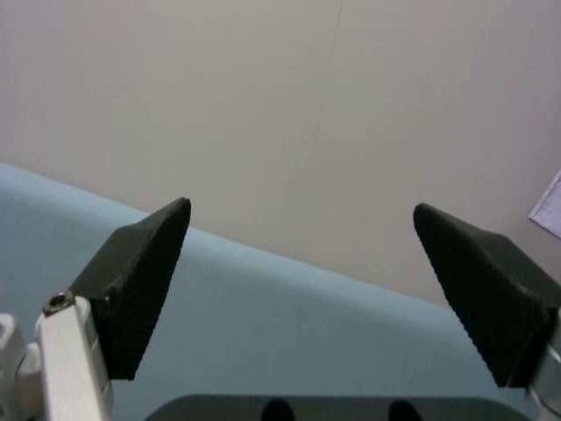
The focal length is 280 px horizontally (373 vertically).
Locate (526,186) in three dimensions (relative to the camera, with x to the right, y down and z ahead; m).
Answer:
(0.629, -0.050, 0.709)

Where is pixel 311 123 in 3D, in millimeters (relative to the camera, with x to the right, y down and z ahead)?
(80, -160, 678)

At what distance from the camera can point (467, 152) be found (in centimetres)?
69.6

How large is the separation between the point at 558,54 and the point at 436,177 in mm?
361

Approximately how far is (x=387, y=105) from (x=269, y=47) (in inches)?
11.75

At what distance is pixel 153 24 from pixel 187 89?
0.13m

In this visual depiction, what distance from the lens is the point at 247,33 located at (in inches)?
25.61

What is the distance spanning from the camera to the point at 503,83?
0.69 metres

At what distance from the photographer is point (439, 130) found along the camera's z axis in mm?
693

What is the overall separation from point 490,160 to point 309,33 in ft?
1.66

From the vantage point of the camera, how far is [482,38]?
67.5cm

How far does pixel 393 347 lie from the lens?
2.229 feet

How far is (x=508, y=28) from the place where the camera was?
2.233ft

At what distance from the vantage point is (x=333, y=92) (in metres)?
0.67

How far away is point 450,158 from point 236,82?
0.54 m

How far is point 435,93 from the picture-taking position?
2.235 feet

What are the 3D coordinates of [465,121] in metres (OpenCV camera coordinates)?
(0.462, -0.168, 0.690)

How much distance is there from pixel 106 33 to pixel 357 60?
582 mm
